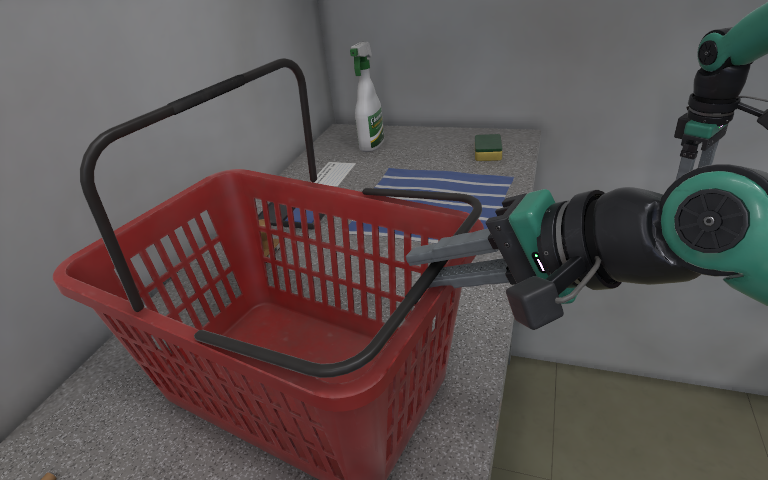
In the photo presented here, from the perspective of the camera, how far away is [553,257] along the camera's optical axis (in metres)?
0.347

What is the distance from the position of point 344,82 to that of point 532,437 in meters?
1.254

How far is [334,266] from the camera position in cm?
72.9

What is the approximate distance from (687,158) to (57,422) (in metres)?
1.014

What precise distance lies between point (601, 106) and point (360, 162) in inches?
25.52

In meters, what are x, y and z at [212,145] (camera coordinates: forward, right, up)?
(1.021, -0.348, 0.192)

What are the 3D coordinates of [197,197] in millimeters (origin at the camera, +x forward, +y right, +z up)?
(723, -268, 61)

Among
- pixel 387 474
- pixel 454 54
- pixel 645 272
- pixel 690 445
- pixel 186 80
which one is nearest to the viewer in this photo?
pixel 645 272

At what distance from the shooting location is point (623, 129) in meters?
1.332

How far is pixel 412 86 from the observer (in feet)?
4.732

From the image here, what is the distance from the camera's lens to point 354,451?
0.475 meters

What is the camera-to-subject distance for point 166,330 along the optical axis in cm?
46.9

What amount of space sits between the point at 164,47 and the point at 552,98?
3.137 ft

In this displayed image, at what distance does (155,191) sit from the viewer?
0.885 metres

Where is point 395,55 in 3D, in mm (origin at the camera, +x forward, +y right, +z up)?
(1408, 32, 516)

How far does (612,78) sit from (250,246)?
1.012m

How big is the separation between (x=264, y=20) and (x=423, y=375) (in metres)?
0.937

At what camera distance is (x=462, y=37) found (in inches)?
52.28

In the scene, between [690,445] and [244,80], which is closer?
[244,80]

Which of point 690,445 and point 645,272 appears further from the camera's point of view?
point 690,445

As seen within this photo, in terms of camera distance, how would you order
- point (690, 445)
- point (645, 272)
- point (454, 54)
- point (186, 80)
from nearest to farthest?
point (645, 272) < point (186, 80) < point (454, 54) < point (690, 445)

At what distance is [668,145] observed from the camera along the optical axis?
1.320 m
